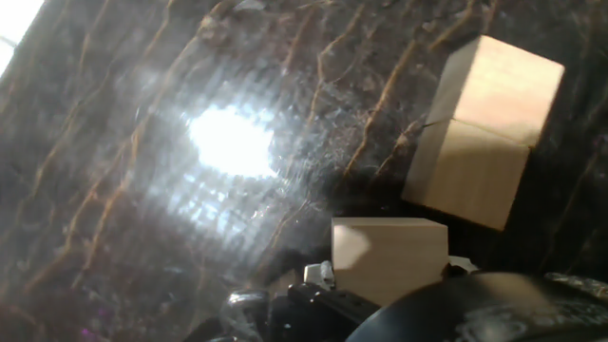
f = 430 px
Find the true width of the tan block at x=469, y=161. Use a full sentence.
The tan block at x=469, y=161 is roughly 6.1 cm across.
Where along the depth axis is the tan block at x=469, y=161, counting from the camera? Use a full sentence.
Measured from the camera, the tan block at x=469, y=161 is 23.8 cm away.
